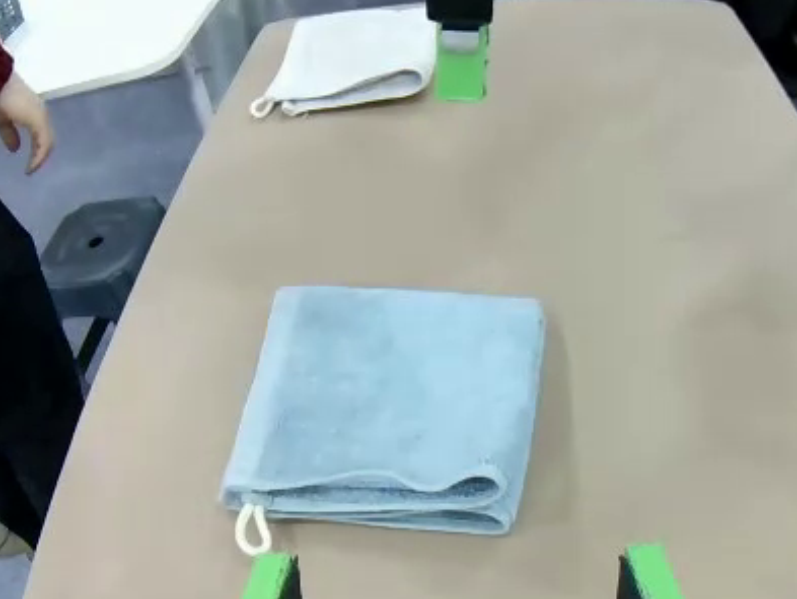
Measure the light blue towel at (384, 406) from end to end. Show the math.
Physical size ≈ 17.8 cm
Endpoints: (250, 395), (534, 419)
Apparent size = √((534 − 250)² + (419 − 395)²) = 285 px
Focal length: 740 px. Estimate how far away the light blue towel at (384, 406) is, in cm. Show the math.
Depth = focal length × physical size / apparent size = 740 × 17.8 / 285 = 46.2 cm
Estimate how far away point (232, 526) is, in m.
0.42
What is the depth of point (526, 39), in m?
0.76
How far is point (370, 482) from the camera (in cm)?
41.9
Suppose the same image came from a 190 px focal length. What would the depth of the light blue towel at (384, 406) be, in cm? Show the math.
Depth = focal length × physical size / apparent size = 190 × 17.8 / 285 = 11.9 cm
